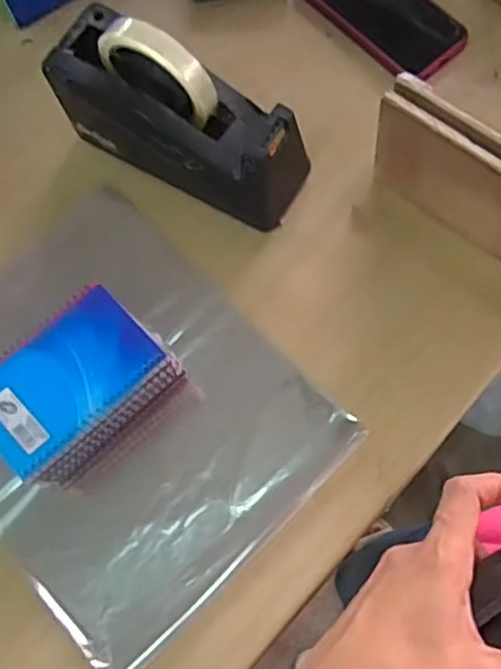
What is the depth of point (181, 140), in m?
0.514
